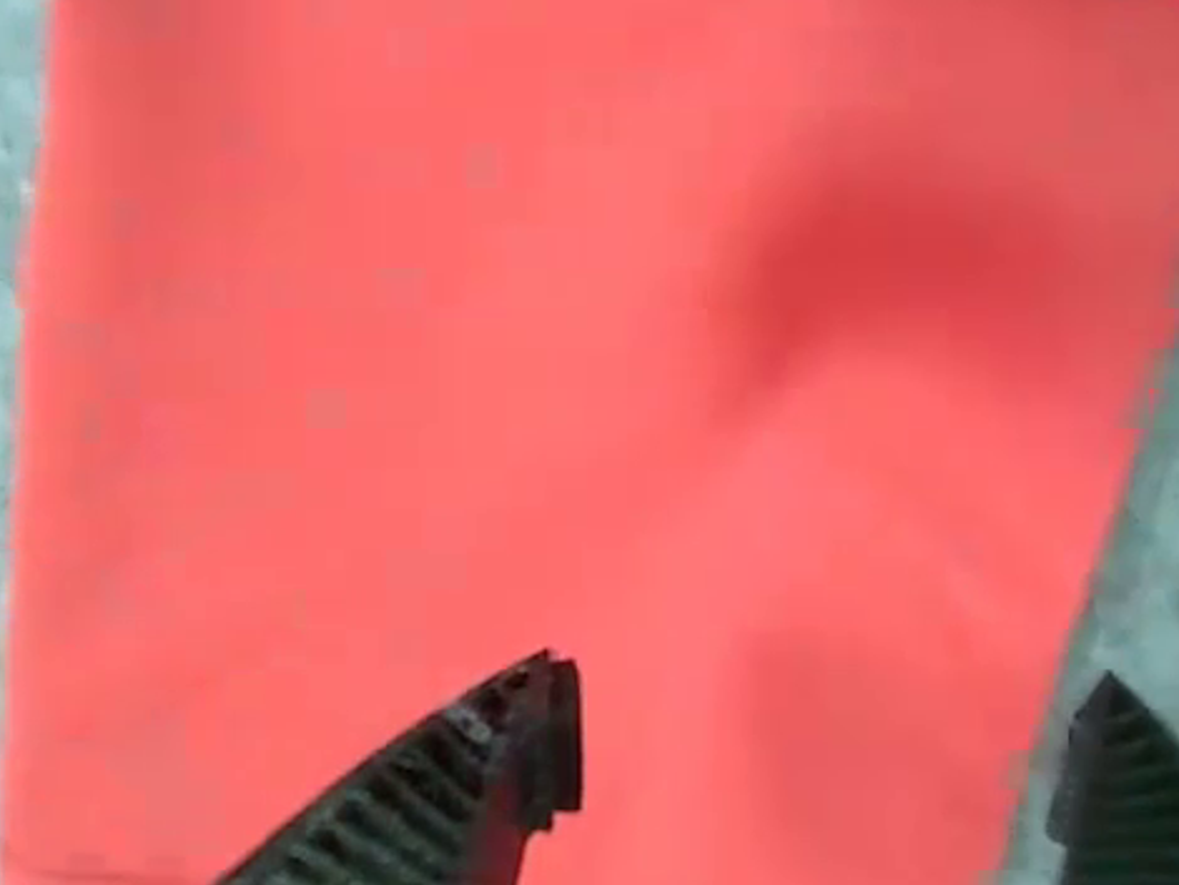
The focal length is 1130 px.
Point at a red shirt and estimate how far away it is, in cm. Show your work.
Pixel: (593, 399)
Endpoints: (22, 431), (1104, 535)
Size in pixels = √((1104 − 22)² + (535 − 431)²) = 1087 px
Physical size ≈ 17.1 cm
Depth = focal length × physical size ÷ size in pixels = 1130 × 17.1 ÷ 1087 = 17.8 cm
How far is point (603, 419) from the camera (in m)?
0.173
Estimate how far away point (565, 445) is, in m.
0.175
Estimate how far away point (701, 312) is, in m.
0.164
